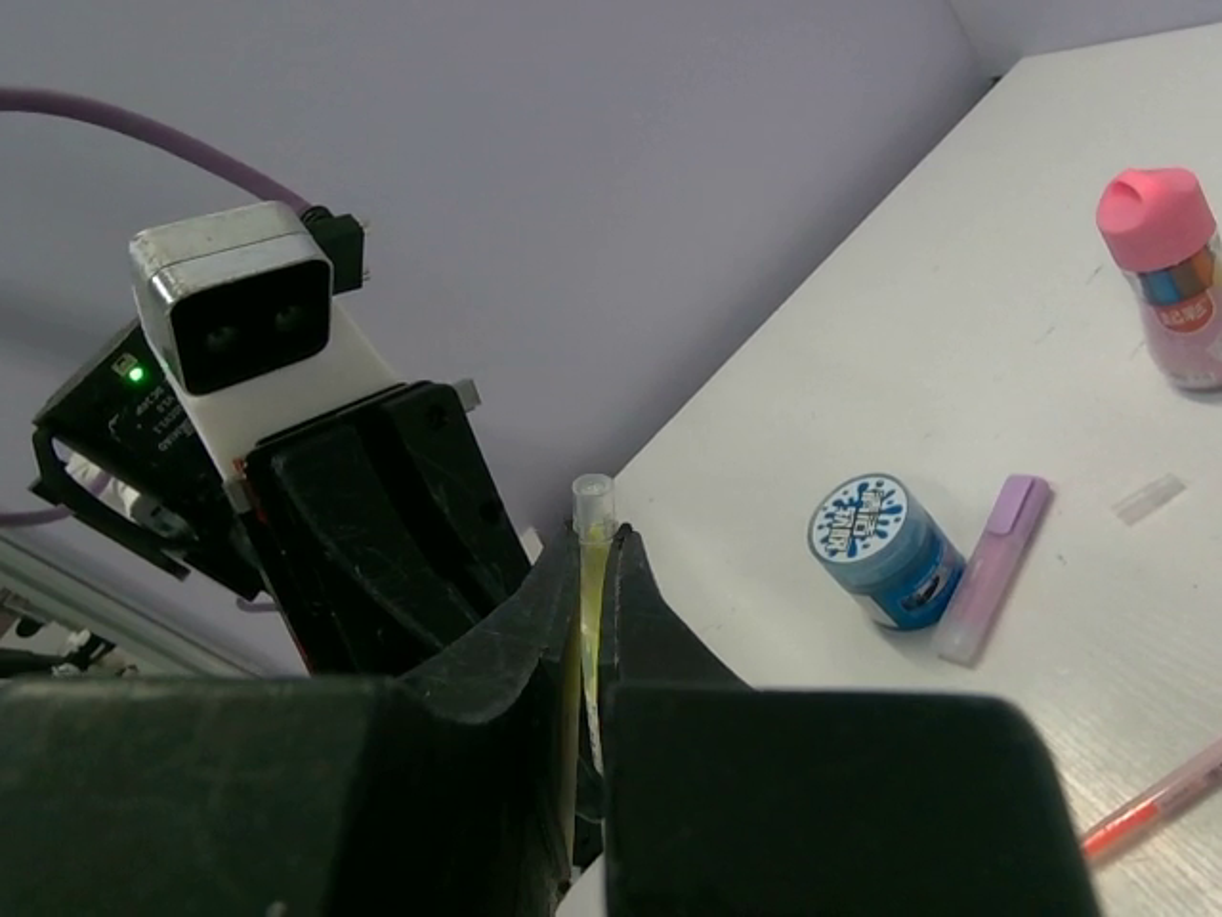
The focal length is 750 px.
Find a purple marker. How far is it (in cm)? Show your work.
Location: (995, 568)
Opposite edges: (950, 660), (1035, 476)
Size in pixels = √((1035 - 950)² + (660 - 476)²) = 203 px
Real size ≈ 11.5 cm
Distance = focal length × real size / size in pixels = 750 × 11.5 / 203 = 42.5 cm
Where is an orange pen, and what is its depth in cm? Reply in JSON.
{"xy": [1146, 812], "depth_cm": 29.9}
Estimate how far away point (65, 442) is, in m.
0.236
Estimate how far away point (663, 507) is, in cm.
67.9
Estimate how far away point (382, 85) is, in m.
0.634
